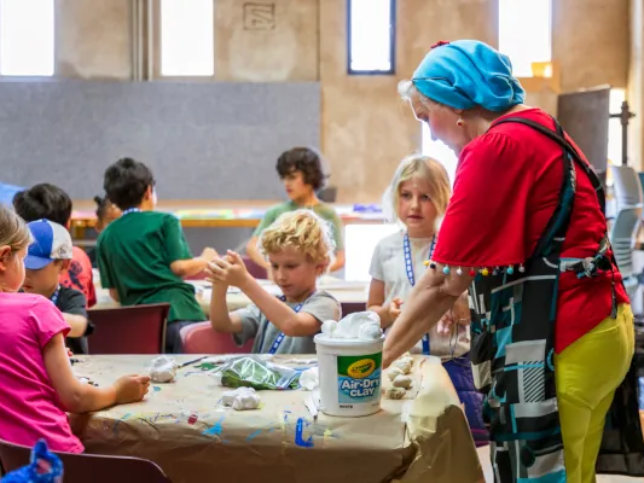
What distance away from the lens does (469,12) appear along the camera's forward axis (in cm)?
961

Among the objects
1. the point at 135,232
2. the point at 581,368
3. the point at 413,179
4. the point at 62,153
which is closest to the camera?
the point at 581,368

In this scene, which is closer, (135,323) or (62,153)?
(135,323)

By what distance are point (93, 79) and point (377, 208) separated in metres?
3.84

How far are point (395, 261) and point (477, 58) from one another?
1018 mm

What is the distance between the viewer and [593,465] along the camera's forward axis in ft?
6.08

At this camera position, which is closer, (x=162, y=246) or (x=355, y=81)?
(x=162, y=246)

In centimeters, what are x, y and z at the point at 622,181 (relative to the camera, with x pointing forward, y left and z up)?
(595, -200, 40)

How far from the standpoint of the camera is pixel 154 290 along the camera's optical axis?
137 inches

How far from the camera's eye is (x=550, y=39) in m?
9.63

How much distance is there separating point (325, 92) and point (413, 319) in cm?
792

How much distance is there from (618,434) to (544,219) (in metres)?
0.55

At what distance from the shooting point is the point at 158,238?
138 inches

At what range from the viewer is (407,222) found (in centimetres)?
270

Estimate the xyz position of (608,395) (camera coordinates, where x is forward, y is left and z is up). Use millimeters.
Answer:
(1828, -585, -315)

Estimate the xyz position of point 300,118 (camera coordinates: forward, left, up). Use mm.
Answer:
(9437, 230, 1296)

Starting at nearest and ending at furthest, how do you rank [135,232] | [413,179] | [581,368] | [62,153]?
[581,368] < [413,179] < [135,232] < [62,153]

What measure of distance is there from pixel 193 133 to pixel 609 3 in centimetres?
465

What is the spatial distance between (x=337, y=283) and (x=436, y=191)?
4.71 feet

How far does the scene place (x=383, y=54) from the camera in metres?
9.79

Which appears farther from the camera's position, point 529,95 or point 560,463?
point 529,95

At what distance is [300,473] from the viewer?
1.70 metres

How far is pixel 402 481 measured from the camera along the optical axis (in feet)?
5.43
